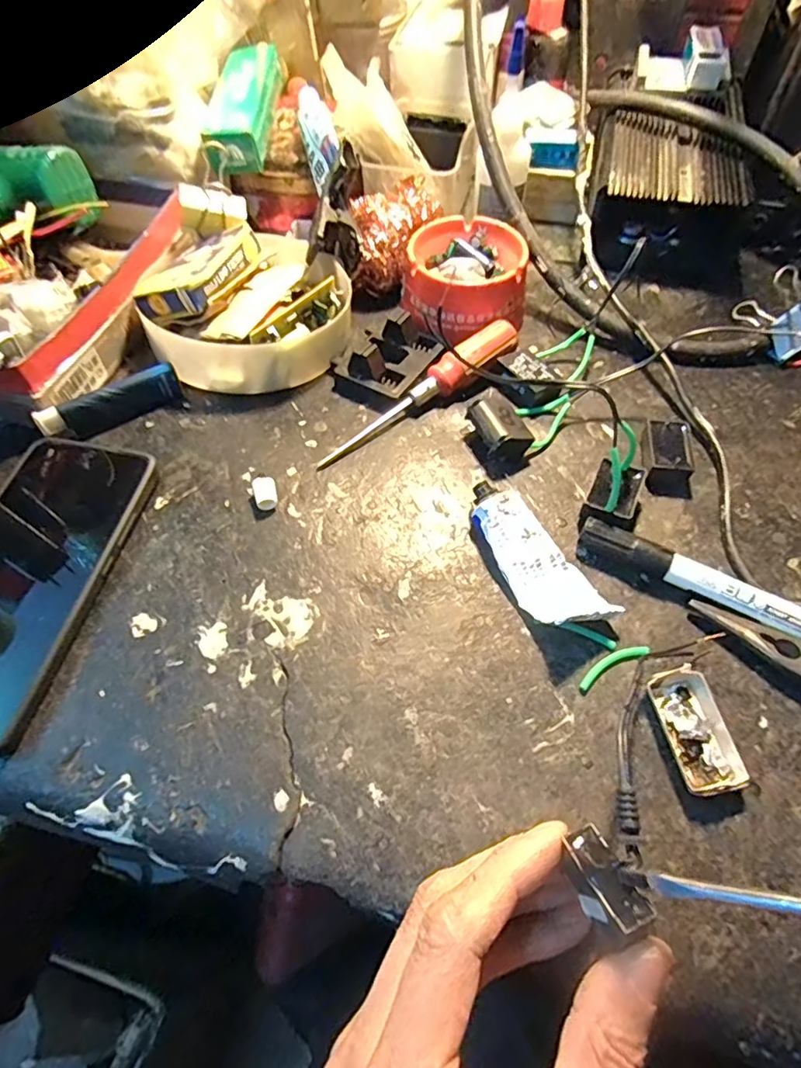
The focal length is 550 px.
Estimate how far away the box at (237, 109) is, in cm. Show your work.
Opposite edges: (259, 42), (226, 175)
Real size parallel to the image plane ~ 10.0 cm
Apparent size = sqrt((259 - 226)**2 + (175 - 42)**2) = 137 px
Distance = focal length * real size / apparent size = 550 * 10.0 / 137 = 40.1 cm
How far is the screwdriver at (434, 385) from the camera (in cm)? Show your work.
Opposite edges: (321, 471), (508, 321)
Real size parallel to the image plane ~ 14.6 cm
Apparent size = sqrt((508 - 321)**2 + (471 - 321)**2) = 240 px
Distance = focal length * real size / apparent size = 550 * 14.6 / 240 = 33.5 cm
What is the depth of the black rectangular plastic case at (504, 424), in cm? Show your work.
Opposite edges: (477, 397), (520, 457)
Real size parallel to the image plane ~ 4.3 cm
Apparent size = sqrt((520 - 477)**2 + (457 - 397)**2) = 74 px
Distance = focal length * real size / apparent size = 550 * 4.3 / 74 = 32.0 cm
